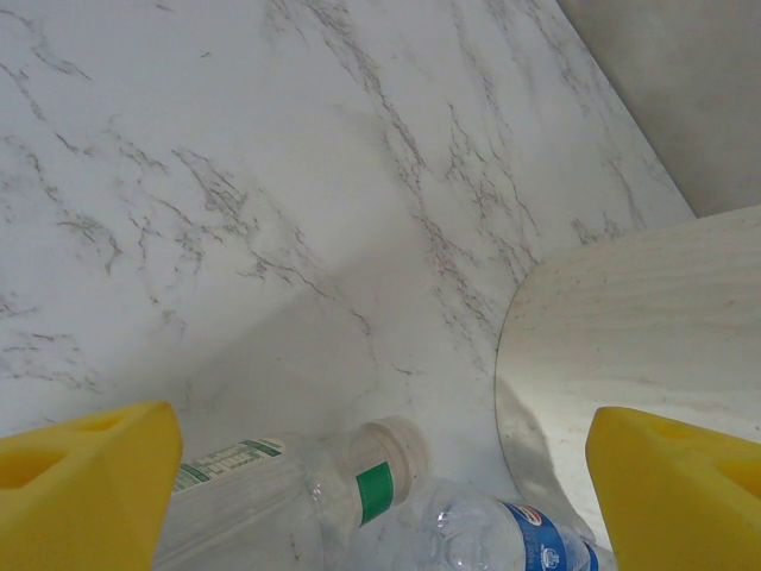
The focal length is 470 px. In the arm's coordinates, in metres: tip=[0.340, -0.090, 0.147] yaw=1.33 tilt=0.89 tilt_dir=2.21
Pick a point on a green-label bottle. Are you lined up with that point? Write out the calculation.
Green-label bottle: pixel (358, 482)
Going straight down, the gripper lands at: (191, 381)
Error right in the image ≈ 0.060 m
Error up in the image ≈ -0.042 m
Image right, in the arm's axes = (cos(yaw), sin(yaw)) = (cos(1.33), sin(1.33)) = (0.238, 0.971)
Image up, in the arm's axes = (-sin(yaw), cos(yaw)) = (-0.971, 0.238)
Move = error right * image right + error up * image up = 0.060 * (0.238, 0.971) + (-0.042) * (-0.971, 0.238) = (0.055, 0.048) m
New position = tip + move = (0.340, -0.090) + (0.055, 0.048) = (0.395, -0.042) m
Length of the move = sqrt(0.055^2 + 0.048^2) = 0.073 m
Lined up (within 0.02 m)? 0.073 >= 0.02, so no
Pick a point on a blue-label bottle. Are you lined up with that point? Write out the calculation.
Blue-label bottle: pixel (529, 541)
Going straight down, the gripper lands at: (191, 381)
Error right in the image ≈ 0.157 m
Error up in the image ≈ -0.084 m
Image right, in the arm's axes = (cos(yaw), sin(yaw)) = (cos(1.33), sin(1.33)) = (0.238, 0.971)
Image up, in the arm's axes = (-sin(yaw), cos(yaw)) = (-0.971, 0.238)
Move = error right * image right + error up * image up = 0.157 * (0.238, 0.971) + (-0.084) * (-0.971, 0.238) = (0.119, 0.132) m
New position = tip + move = (0.340, -0.090) + (0.119, 0.132) = (0.459, 0.042) m
Length of the move = sqrt(0.119^2 + 0.132^2) = 0.178 m
Lined up (within 0.02 m)? 0.178 >= 0.02, so no
